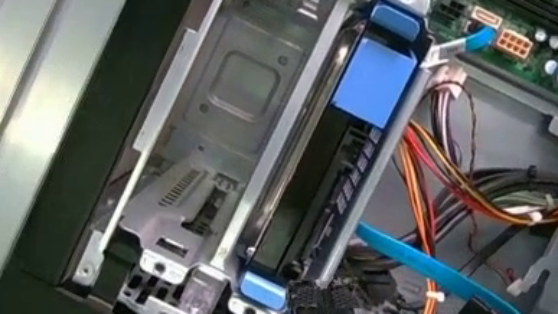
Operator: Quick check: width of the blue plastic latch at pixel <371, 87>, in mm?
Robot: Close to 22 millimetres.
